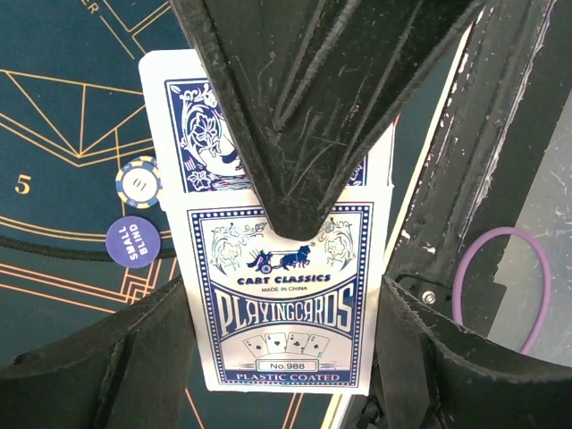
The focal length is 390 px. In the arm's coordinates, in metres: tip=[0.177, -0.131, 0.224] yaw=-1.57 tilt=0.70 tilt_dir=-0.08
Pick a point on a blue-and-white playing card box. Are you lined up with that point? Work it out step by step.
Blue-and-white playing card box: at (283, 343)
Going straight down, the gripper lands at: (285, 280)
Offset right in the image ≈ -0.001 m
Offset up in the image ≈ -0.017 m
Image right, in the arm's axes = (cos(yaw), sin(yaw)) = (cos(-1.57), sin(-1.57)) = (0.001, -1.000)
Image up, in the arm's axes = (-sin(yaw), cos(yaw)) = (1.000, 0.001)
Move = offset right · image right + offset up · image up = -0.001 · (0.001, -1.000) + (-0.017) · (1.000, 0.001) = (-0.017, 0.001) m
Goal = tip + move = (0.177, -0.131) + (-0.017, 0.001) = (0.160, -0.130) m
Length of the move = √((-0.017)² + 0.001²) = 0.017 m
Lined up (within 0.02 m)? 0.017 < 0.02, so yes
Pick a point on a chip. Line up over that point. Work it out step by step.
Chip: at (138, 182)
Going straight down, the gripper lands at: (285, 280)
Offset right in the image ≈ -0.118 m
Offset up in the image ≈ 0.026 m
Image right, in the arm's axes = (cos(yaw), sin(yaw)) = (cos(-1.57), sin(-1.57)) = (0.001, -1.000)
Image up, in the arm's axes = (-sin(yaw), cos(yaw)) = (1.000, 0.001)
Move = offset right · image right + offset up · image up = -0.118 · (0.001, -1.000) + 0.026 · (1.000, 0.001) = (0.026, 0.118) m
Goal = tip + move = (0.177, -0.131) + (0.026, 0.118) = (0.203, -0.013) m
Length of the move = √(0.026² + 0.118²) = 0.121 m
Lined up to begin with (within 0.02 m)? 0.121 ≥ 0.02, so no
